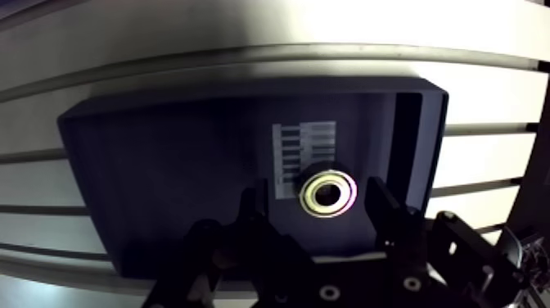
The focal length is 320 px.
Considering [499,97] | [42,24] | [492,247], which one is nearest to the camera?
[492,247]

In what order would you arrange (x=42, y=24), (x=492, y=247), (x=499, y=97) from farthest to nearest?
1. (x=499, y=97)
2. (x=42, y=24)
3. (x=492, y=247)

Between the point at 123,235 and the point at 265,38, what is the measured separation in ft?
0.520

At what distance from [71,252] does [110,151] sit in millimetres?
132

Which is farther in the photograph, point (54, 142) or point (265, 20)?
point (54, 142)

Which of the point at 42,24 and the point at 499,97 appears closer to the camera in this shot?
the point at 42,24

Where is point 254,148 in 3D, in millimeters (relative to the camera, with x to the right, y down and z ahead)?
(-5, -5, 180)

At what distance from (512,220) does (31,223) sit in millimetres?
449

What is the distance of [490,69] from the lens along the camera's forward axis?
0.528 ft

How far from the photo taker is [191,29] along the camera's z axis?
154mm

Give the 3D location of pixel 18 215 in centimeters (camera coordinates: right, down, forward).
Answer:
(-22.1, 5.2, 21.7)

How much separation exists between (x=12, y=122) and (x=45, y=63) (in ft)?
0.196

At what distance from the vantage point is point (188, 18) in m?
0.151

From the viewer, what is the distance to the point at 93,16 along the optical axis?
0.148 meters

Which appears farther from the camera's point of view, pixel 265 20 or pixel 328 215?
pixel 328 215

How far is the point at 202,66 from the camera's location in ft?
0.546

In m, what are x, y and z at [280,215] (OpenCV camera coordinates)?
(0.011, 0.038, 0.202)

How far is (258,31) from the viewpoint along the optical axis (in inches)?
6.12

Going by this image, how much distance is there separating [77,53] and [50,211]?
14.0 centimetres

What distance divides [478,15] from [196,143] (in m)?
0.192

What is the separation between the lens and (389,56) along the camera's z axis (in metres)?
0.165

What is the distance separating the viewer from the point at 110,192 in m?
0.187

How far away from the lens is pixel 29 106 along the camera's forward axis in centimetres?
17.1
